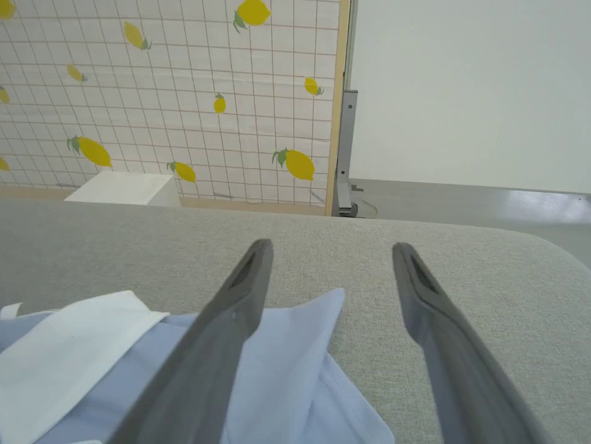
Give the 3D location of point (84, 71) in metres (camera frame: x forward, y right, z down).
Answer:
(0.773, -0.521, -0.373)

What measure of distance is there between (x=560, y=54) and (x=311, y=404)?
1107mm

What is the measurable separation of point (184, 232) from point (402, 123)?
0.82 m

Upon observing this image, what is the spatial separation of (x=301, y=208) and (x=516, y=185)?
78.0 cm

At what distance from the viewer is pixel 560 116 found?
33.88 inches

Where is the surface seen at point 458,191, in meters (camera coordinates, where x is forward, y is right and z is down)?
(1.130, 0.635, -0.118)

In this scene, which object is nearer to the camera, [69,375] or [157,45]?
[69,375]

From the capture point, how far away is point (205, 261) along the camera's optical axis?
0.30 meters

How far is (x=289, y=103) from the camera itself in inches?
30.03

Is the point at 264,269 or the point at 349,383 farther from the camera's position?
the point at 349,383

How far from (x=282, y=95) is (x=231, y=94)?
0.13 meters

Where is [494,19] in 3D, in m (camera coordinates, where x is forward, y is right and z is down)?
(0.746, 0.530, -0.541)

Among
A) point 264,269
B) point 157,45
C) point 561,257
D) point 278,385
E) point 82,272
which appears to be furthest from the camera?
point 157,45

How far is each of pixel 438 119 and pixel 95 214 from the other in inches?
36.52

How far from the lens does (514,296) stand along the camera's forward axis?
275 mm

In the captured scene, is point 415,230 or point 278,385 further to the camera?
point 415,230

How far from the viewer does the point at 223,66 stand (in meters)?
0.73

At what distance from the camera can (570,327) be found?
248 mm

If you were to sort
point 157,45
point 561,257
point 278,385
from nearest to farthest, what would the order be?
point 278,385 → point 561,257 → point 157,45

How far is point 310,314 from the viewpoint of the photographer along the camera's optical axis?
0.770 feet

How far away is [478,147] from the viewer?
0.95 meters

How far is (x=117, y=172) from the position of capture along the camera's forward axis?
3.100 ft

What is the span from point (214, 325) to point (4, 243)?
381mm
